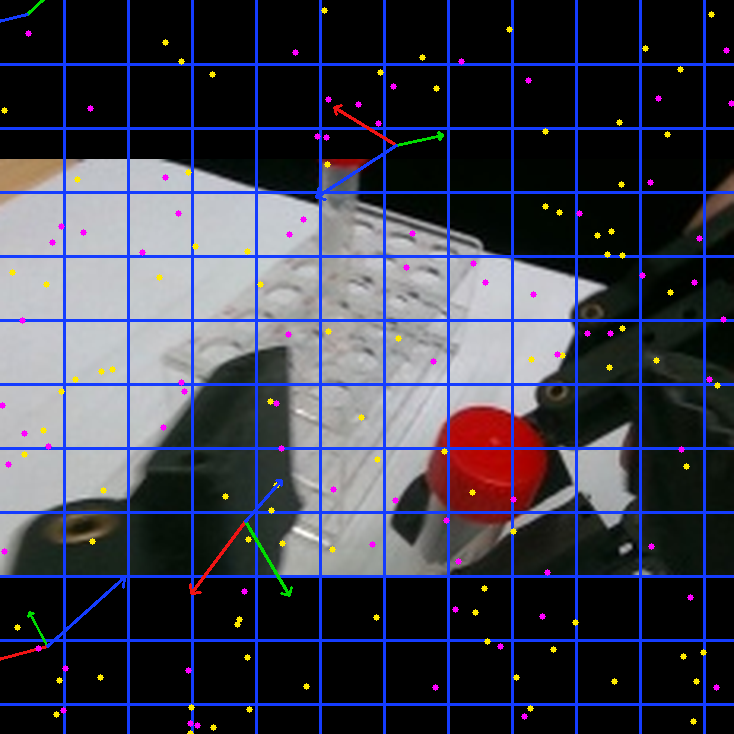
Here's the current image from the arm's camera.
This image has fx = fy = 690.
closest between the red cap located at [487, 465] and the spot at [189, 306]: the red cap located at [487, 465]
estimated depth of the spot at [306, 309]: 301 mm
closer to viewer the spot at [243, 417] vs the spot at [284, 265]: the spot at [243, 417]
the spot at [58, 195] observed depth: 497 mm
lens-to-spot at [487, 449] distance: 129 mm
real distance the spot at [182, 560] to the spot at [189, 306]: 350 mm
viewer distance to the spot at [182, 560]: 78 mm
